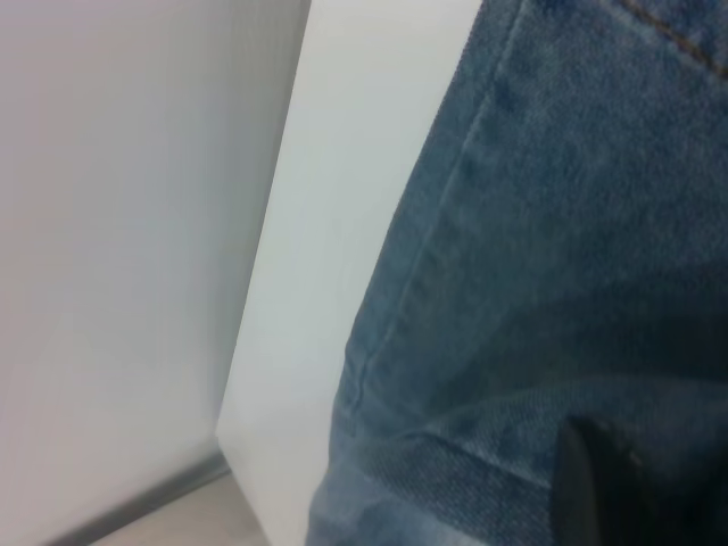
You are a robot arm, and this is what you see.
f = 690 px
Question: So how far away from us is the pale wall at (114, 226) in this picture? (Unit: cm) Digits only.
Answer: 41.3

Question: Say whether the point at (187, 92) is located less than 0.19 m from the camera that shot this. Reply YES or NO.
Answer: NO.

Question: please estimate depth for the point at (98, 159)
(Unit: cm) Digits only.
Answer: 36.1

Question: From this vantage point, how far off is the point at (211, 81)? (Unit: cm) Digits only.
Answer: 35.5

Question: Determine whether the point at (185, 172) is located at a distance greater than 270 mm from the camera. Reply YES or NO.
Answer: YES.

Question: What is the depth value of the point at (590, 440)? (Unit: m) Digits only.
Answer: 0.113

